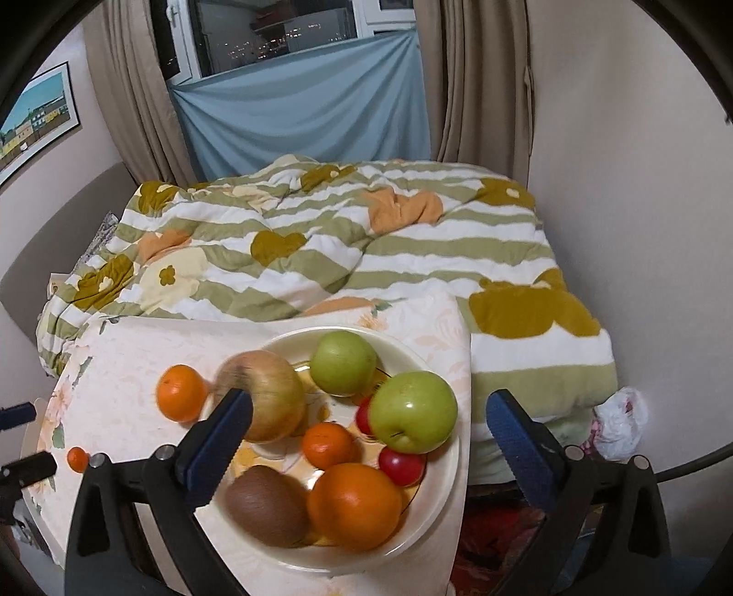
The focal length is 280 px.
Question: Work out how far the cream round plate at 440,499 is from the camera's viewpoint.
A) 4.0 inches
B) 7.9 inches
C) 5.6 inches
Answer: C

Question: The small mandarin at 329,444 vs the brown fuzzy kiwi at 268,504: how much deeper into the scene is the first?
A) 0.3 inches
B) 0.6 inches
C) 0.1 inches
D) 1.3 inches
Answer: D

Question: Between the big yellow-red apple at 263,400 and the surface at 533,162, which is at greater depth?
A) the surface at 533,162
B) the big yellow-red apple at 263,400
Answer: A

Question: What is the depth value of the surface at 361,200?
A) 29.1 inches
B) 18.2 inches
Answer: A

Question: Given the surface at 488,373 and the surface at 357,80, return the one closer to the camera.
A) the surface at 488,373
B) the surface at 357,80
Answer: A

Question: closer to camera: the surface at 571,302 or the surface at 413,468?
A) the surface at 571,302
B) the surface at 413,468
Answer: B

